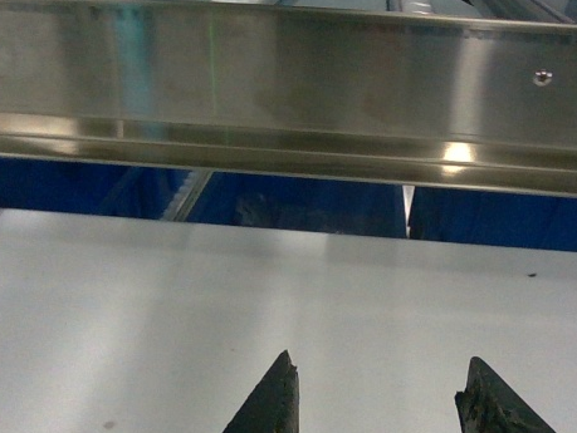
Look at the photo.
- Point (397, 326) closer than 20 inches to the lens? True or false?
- True
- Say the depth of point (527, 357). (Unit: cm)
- It's roughly 31.3 centimeters from the lens.
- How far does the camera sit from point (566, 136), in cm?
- It's about 28.3 centimeters away.
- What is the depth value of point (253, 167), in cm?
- It's about 32.3 centimeters away.
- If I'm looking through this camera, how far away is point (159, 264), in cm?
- Point (159, 264) sits about 38.9 centimeters away.
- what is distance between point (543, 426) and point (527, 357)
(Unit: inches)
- About 10.9 inches apart.
